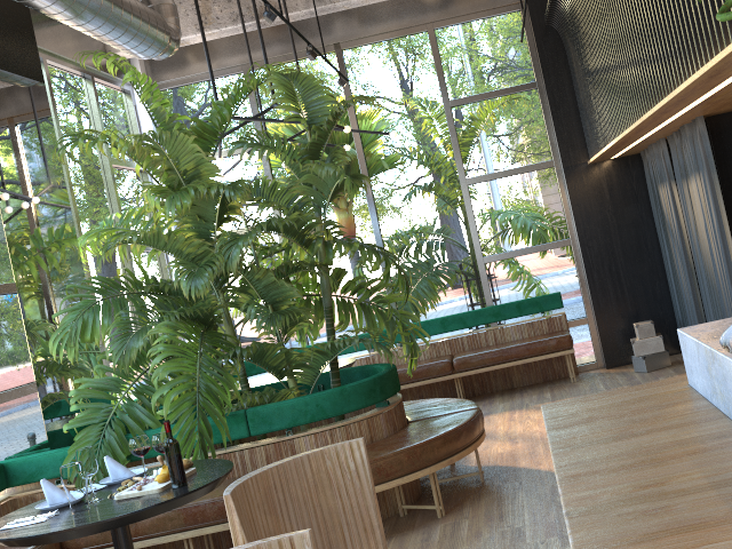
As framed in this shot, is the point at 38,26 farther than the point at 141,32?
Yes

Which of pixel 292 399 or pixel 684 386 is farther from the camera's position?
pixel 292 399

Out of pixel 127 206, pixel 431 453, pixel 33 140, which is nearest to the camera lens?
pixel 431 453

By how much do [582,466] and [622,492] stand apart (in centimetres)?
26

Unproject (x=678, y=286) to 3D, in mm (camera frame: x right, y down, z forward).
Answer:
(2835, 114, 9009)

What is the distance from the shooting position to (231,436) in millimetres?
6175

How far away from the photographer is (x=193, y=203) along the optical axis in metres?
6.64

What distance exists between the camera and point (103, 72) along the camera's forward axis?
9.65 m

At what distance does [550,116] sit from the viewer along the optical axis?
10019 mm

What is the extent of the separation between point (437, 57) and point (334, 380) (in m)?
4.43

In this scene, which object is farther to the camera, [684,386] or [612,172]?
[612,172]

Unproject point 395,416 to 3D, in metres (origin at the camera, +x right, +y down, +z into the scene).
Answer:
(0.19, 0.89, 6.46)

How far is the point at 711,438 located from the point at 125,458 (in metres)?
4.66

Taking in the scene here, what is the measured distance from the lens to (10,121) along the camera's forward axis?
268 inches

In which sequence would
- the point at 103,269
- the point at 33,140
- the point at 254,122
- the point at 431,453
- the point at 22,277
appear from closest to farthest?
1. the point at 431,453
2. the point at 22,277
3. the point at 33,140
4. the point at 103,269
5. the point at 254,122

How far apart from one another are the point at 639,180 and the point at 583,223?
2.30 feet

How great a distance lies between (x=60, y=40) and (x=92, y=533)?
218 inches

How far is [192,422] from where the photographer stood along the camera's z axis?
5892mm

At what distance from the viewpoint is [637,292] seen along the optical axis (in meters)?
9.86

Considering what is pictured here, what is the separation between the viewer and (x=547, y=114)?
10069 mm

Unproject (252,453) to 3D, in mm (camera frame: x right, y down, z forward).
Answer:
(-662, 1054, 6173)

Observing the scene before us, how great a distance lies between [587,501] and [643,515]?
168mm

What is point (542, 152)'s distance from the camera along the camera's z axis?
1015cm
